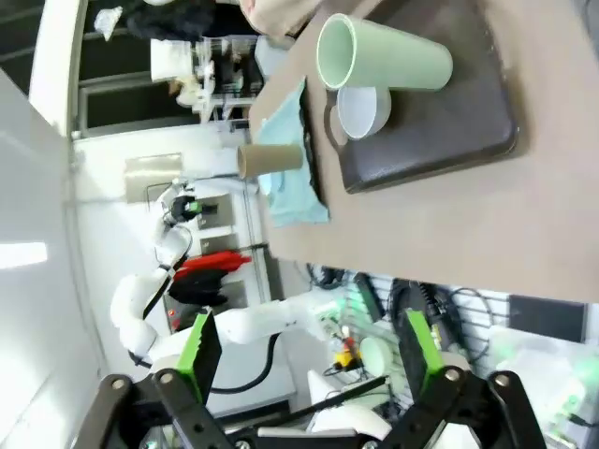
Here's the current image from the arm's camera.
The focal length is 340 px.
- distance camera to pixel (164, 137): 4093 mm
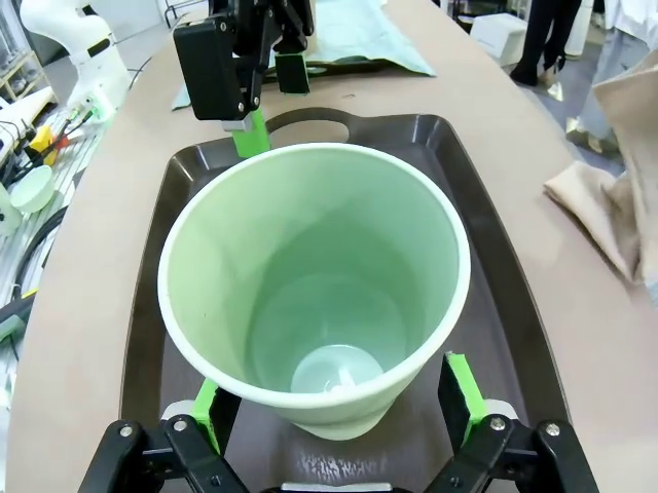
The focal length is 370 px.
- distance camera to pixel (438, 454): 200 mm
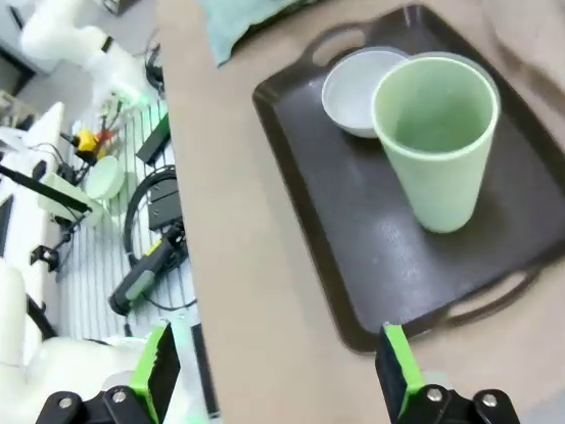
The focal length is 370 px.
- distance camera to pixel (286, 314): 387 mm
